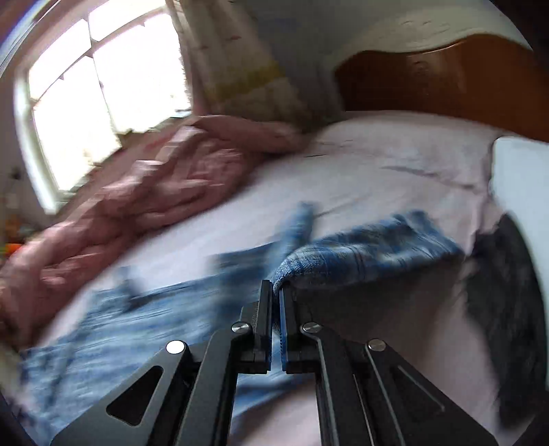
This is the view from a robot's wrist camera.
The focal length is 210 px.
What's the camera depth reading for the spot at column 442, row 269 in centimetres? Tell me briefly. The spot at column 442, row 269 sits about 20.3 centimetres away.
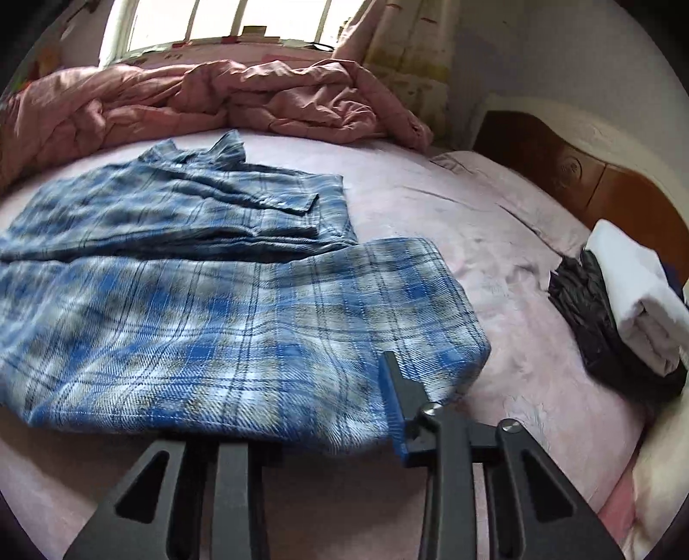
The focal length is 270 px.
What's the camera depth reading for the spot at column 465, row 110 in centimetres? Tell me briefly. The spot at column 465, row 110 sits about 117.5 centimetres away.
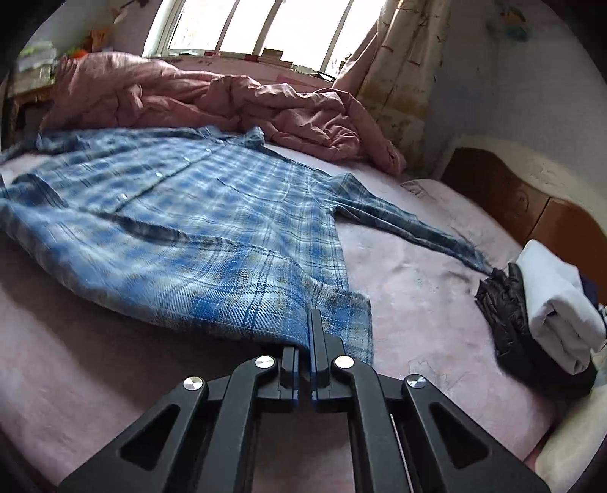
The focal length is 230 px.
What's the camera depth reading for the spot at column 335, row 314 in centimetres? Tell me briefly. The spot at column 335, row 314 sits about 15.7 centimetres away.
